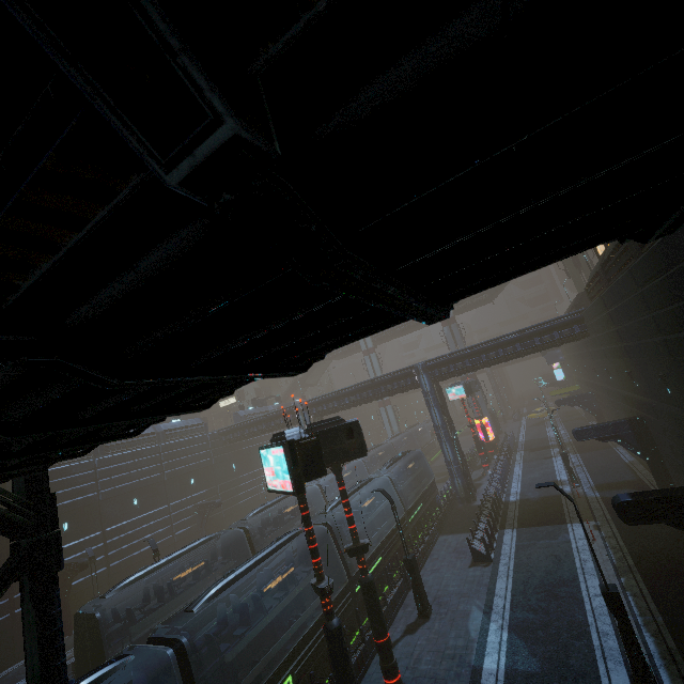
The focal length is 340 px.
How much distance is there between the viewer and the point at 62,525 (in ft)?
88.6

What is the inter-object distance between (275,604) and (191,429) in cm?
2985

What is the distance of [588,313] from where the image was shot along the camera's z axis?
2289 centimetres

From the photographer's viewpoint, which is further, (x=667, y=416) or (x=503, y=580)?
(x=503, y=580)

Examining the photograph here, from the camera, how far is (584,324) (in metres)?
24.8

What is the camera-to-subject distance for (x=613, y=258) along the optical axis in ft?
51.2

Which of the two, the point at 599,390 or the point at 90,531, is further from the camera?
the point at 599,390

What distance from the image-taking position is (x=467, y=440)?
208ft

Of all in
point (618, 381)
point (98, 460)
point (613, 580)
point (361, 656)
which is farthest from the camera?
point (98, 460)

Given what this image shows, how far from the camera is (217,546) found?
120 feet

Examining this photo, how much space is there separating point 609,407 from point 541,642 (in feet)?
78.7

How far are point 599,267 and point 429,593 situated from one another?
19.4 meters

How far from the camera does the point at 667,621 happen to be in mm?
11641

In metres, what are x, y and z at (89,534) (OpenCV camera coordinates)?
(-20.98, 16.01, 28.39)

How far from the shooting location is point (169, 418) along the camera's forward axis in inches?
1937

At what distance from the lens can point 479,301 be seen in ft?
170

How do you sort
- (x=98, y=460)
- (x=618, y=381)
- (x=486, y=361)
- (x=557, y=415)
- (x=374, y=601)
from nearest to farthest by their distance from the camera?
(x=374, y=601), (x=618, y=381), (x=486, y=361), (x=98, y=460), (x=557, y=415)

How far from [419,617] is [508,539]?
812 centimetres

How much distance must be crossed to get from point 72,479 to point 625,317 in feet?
130

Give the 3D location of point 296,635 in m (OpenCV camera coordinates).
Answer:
(-1.80, 11.59, 13.52)

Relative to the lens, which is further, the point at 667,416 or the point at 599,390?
the point at 599,390

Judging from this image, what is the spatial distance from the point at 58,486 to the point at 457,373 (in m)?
34.0

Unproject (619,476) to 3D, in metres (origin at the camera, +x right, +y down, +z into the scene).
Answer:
(20.15, 9.74, 24.84)
